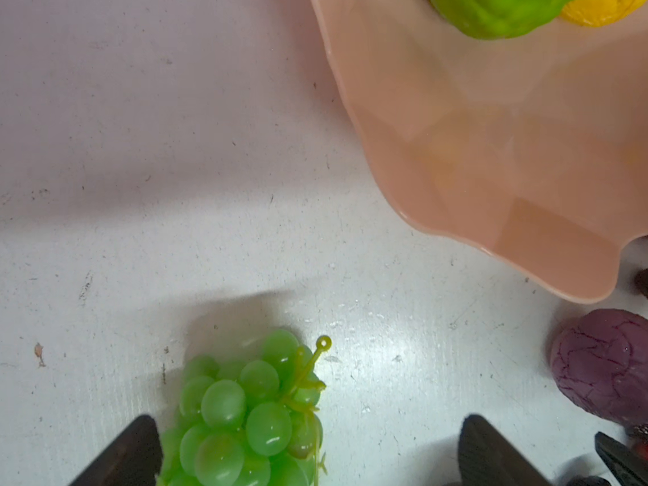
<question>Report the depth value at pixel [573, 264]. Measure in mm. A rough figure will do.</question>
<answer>178</answer>
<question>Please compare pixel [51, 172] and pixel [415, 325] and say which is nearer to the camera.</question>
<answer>pixel [51, 172]</answer>
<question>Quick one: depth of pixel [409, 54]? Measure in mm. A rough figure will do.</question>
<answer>189</answer>
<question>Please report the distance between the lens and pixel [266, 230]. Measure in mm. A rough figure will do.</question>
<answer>195</answer>
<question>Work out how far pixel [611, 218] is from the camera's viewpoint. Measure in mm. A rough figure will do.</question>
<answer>198</answer>
